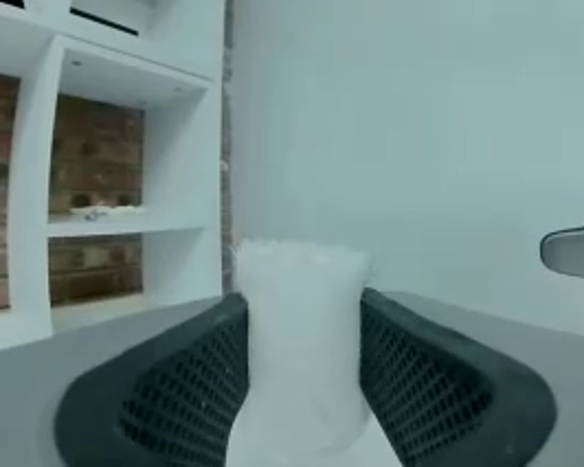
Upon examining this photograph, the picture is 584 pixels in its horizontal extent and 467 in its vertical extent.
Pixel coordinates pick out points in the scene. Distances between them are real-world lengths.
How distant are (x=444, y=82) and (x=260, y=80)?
53.0 centimetres

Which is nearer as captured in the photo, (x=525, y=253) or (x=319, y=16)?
(x=525, y=253)

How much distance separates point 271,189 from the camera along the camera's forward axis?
0.906 meters

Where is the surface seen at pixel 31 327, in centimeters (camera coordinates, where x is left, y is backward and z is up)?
(33.6, -38.9, -14.6)

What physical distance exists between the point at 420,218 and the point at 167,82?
0.560 meters

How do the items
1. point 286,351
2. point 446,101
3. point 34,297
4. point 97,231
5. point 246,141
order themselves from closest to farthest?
point 286,351 → point 34,297 → point 97,231 → point 446,101 → point 246,141

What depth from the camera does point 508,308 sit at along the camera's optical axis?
598 mm

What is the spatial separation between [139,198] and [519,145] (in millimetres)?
827

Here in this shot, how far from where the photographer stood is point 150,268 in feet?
2.261

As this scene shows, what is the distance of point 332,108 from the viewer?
0.765 metres

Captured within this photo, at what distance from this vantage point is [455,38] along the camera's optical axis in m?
0.568

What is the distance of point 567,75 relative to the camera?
463 mm

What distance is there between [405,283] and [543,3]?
0.650 m

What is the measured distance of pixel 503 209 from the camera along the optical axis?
22.81 inches

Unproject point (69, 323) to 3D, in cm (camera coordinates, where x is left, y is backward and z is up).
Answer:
(40.3, -56.8, -18.8)

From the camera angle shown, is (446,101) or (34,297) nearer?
(34,297)

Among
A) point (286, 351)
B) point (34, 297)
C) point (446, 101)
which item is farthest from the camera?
point (446, 101)

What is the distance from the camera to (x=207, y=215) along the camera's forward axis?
57.1 cm

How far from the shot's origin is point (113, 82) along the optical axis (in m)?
0.477

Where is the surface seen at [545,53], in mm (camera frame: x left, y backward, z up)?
(-494, -476, 307)

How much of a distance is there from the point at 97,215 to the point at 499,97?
751 millimetres

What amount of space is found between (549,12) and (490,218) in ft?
1.405

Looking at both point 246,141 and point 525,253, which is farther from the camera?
point 246,141
